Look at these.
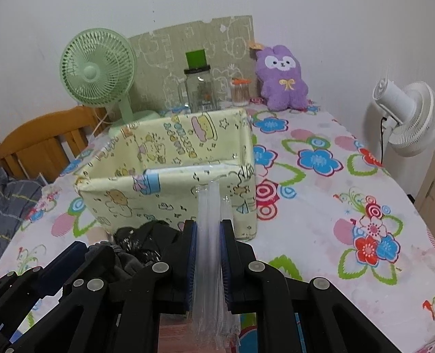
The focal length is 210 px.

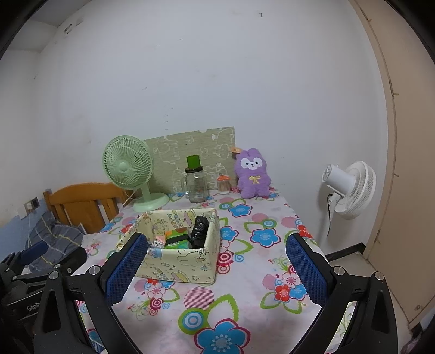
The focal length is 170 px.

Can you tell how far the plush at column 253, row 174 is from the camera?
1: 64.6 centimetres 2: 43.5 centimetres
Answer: 1
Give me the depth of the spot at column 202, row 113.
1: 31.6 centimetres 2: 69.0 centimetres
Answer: 2
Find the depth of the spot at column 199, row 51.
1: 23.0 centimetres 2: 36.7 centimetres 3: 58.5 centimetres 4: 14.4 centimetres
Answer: 3
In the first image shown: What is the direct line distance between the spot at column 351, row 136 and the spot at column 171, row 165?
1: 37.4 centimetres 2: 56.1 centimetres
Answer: 1
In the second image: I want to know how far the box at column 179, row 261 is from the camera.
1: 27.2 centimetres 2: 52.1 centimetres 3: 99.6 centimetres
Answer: 1
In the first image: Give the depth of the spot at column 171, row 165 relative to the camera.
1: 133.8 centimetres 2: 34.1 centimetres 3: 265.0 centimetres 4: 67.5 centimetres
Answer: 2
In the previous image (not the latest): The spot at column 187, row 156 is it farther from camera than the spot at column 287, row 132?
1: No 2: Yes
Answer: 1
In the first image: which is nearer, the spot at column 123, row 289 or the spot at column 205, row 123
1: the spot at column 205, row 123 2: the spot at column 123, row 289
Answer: 2
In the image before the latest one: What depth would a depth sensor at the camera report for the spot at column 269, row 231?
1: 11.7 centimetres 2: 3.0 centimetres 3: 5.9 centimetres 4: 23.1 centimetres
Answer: 4
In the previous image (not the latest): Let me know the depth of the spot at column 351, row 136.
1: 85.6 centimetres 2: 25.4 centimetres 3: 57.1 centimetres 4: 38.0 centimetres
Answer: 4
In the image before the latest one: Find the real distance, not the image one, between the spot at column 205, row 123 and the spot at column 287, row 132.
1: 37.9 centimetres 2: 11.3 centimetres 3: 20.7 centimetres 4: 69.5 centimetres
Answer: 3
